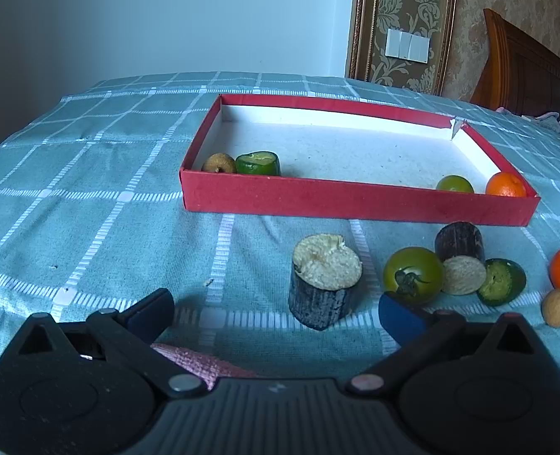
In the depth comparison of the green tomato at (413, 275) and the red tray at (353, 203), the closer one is the green tomato.
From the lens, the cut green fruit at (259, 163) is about 20.9 cm away.
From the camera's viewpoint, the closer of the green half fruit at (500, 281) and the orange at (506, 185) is the green half fruit.
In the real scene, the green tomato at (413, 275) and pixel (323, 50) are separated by 85.6 cm, point to point.
